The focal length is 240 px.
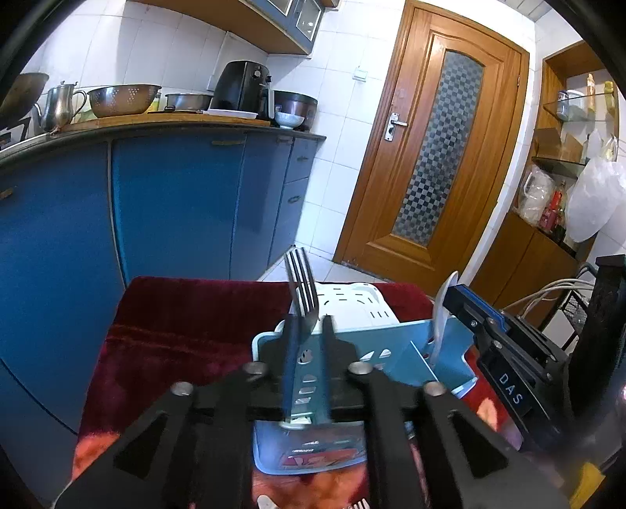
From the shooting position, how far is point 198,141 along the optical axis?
50.2 centimetres

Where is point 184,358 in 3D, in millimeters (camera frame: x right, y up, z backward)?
(-149, -113, -235)

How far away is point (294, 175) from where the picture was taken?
1.216 m

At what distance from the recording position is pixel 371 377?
73 millimetres

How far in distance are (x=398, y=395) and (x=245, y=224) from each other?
92.7 centimetres

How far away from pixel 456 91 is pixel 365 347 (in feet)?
5.086

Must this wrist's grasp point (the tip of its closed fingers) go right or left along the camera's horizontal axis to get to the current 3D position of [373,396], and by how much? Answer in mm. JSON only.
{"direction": "right", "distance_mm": 19}

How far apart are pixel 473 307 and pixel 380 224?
1388 mm

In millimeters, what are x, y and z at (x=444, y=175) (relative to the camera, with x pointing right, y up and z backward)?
(787, 513, -1218)

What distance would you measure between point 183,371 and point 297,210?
4.486 feet

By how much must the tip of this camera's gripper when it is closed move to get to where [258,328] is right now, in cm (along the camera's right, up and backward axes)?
(-7.3, -5.5, -17.9)

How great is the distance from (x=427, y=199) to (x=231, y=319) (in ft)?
4.487

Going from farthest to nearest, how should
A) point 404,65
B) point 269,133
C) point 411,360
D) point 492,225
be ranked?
point 492,225, point 404,65, point 269,133, point 411,360

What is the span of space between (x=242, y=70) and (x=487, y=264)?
1616mm

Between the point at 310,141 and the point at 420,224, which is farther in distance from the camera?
the point at 420,224

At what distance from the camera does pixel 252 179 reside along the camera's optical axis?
840mm

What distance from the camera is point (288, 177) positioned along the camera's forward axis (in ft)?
3.779

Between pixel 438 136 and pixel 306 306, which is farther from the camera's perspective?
pixel 438 136

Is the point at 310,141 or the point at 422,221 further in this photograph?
the point at 422,221

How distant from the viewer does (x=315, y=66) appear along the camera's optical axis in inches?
45.06

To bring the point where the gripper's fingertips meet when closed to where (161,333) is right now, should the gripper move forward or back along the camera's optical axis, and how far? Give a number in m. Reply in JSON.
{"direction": "forward", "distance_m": 0.122}

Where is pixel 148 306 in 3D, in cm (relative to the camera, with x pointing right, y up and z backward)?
(-23.4, -6.5, -28.2)

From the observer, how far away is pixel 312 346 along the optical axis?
0.149 meters

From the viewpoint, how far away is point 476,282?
1222mm

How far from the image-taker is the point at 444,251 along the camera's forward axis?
4.562 feet

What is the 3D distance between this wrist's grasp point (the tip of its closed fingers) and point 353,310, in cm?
13.4

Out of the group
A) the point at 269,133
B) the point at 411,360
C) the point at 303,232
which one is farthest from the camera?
the point at 303,232
